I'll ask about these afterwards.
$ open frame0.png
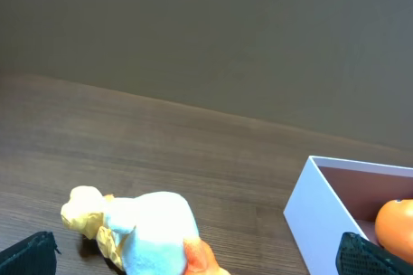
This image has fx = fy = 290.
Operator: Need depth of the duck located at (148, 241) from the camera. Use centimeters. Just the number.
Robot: 23.5
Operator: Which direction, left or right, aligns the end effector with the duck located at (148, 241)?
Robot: left
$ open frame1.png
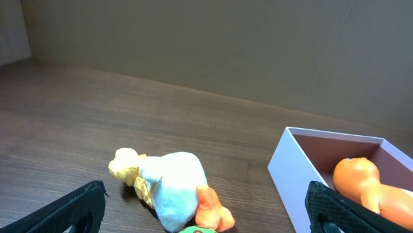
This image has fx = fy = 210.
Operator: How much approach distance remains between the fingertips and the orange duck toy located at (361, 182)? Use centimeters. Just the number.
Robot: 17.2
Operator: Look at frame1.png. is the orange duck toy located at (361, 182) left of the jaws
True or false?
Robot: False
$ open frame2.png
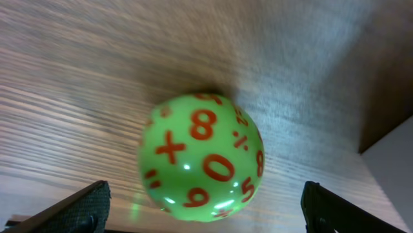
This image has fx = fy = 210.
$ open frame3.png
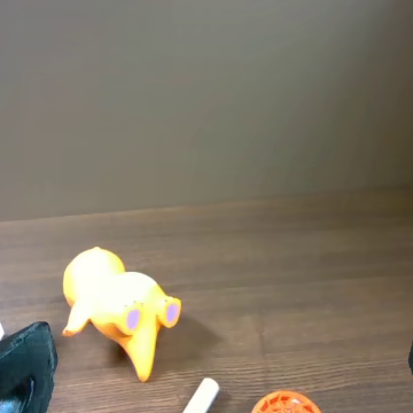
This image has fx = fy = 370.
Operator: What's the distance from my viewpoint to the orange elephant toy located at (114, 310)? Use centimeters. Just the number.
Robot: 30.7
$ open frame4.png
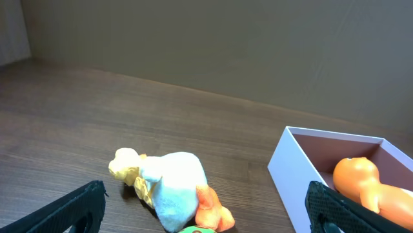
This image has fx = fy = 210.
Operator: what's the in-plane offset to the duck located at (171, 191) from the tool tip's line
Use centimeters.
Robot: left 4.0 / down 10.6
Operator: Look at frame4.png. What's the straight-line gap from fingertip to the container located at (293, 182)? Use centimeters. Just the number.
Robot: 24.4
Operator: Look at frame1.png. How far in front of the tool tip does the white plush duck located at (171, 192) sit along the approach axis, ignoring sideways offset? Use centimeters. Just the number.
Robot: 10.4
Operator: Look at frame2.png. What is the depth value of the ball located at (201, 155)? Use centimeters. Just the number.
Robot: 8.1
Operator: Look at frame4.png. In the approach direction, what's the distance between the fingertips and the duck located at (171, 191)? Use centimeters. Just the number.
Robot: 10.4
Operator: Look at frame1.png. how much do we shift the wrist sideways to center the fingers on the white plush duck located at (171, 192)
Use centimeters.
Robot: left 4.0
